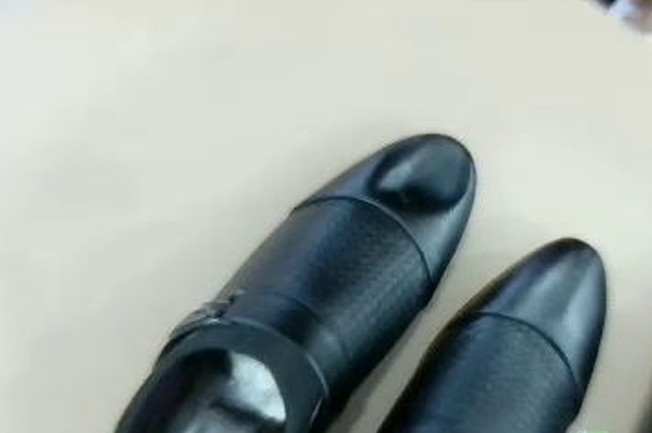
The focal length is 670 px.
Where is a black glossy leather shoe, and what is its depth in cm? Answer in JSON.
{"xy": [258, 371], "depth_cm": 25.4}
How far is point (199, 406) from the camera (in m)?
0.26
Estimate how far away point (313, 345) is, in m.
0.27
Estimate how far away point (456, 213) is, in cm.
33.9
